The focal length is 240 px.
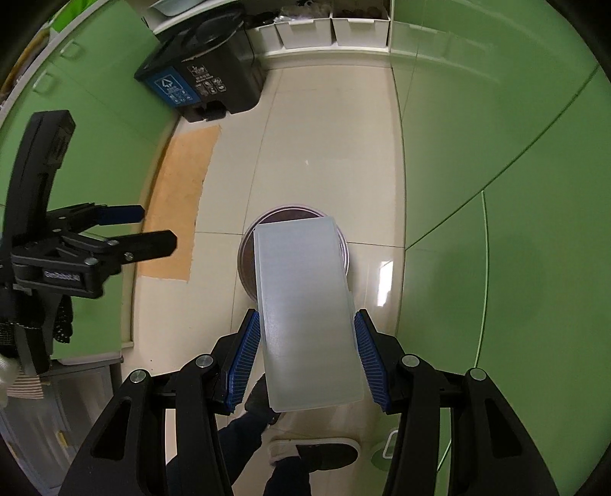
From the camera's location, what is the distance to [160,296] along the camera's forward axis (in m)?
0.71

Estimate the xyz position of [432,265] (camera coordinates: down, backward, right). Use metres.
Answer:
(0.011, -0.336, 0.199)

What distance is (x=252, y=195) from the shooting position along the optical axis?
694 millimetres

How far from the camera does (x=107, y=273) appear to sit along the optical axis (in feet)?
0.30

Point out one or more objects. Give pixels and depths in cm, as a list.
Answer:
- flat translucent white plastic box [305, 305]: 12.4 cm
- bin [247, 263]: 46.5 cm

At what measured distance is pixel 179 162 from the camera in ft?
2.57

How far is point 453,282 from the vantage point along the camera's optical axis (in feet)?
0.81

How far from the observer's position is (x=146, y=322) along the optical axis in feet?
2.35

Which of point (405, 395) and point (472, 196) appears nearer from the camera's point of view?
point (405, 395)

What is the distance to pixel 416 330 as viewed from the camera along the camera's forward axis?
0.38m

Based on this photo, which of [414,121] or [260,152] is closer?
[414,121]

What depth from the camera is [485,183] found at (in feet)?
0.57

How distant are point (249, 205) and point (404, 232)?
46.2 cm

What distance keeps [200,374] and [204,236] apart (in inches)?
28.14

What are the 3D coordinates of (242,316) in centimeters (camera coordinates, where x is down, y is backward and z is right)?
(16.6, -64.8, -18.7)

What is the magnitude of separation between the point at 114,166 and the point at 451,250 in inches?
37.76

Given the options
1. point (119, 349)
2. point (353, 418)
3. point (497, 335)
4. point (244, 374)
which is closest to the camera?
point (244, 374)

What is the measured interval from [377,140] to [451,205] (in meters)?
0.49
